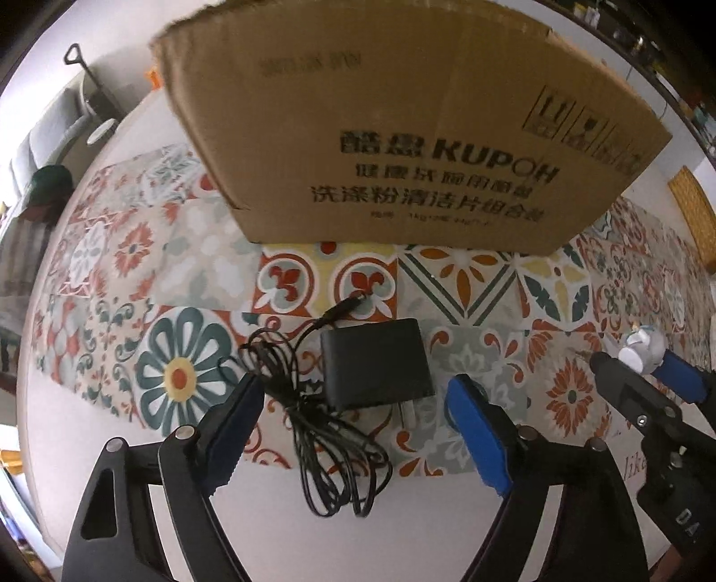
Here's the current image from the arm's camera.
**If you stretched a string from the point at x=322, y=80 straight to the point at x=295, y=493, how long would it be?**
Approximately 0.20 metres

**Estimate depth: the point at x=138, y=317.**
Approximately 0.16 metres

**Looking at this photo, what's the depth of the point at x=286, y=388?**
Approximately 0.13 metres

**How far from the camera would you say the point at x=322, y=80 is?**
Approximately 0.07 metres

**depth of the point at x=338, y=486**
Approximately 0.13 metres

